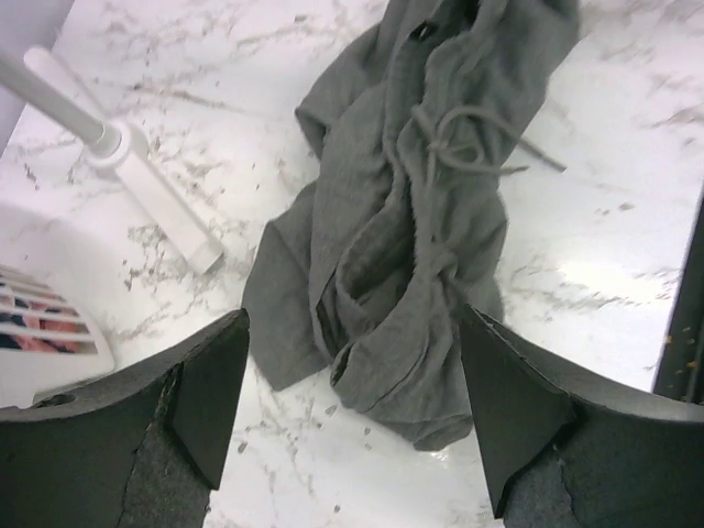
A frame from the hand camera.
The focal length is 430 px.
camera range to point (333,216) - 311 millimeters.
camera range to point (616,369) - 311 millimeters.
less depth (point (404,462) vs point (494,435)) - Point (494,435).
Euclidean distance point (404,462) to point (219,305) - 211 millimeters.
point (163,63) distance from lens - 477 millimeters.
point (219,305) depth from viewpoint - 398 millimeters.
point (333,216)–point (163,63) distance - 322 millimeters.
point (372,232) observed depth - 298 millimeters.
